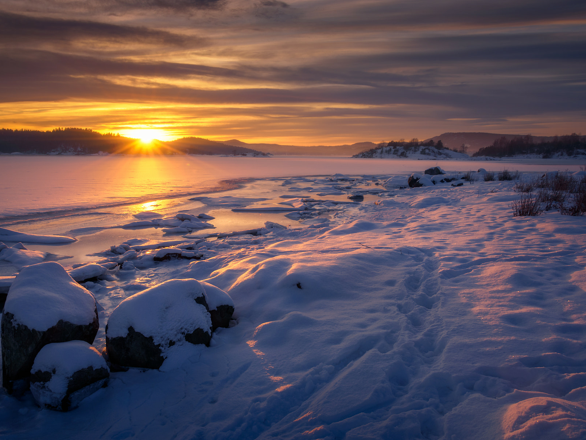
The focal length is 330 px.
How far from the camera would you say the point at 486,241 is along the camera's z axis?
21.4 ft

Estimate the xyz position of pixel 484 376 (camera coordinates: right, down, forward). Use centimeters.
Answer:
(159, 130, 274)

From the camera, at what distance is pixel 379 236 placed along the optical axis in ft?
25.6

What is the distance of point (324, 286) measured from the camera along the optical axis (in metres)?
4.57

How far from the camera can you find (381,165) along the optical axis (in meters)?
54.3

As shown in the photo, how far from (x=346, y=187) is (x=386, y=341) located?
18.6 metres

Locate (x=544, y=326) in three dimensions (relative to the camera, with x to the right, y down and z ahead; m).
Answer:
(2.50, 1.06, 3.29)

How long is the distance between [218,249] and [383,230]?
4.29m

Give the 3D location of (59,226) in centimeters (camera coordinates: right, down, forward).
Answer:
(-702, 19, 968)

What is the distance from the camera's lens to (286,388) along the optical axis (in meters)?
2.82

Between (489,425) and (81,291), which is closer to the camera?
(489,425)

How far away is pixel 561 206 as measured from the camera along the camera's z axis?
836cm

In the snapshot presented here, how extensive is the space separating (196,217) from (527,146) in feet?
285

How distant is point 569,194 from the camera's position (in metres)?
10.3

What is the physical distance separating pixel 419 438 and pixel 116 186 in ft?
70.0

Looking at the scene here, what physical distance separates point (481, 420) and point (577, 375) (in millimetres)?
969

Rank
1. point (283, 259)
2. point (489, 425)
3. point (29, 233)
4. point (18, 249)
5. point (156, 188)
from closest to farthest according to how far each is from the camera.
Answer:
point (489, 425) → point (283, 259) → point (18, 249) → point (29, 233) → point (156, 188)

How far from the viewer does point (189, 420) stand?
2.67 meters

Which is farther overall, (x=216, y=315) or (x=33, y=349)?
(x=216, y=315)

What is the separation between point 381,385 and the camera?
2764 millimetres

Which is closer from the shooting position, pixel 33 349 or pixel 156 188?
pixel 33 349

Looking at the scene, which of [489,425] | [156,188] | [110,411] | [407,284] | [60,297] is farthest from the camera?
[156,188]

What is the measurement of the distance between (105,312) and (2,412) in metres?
1.76
